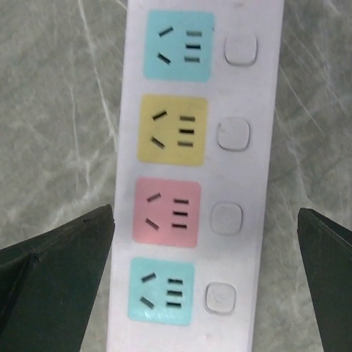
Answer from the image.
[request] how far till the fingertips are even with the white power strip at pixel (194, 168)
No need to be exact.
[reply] 1 in.
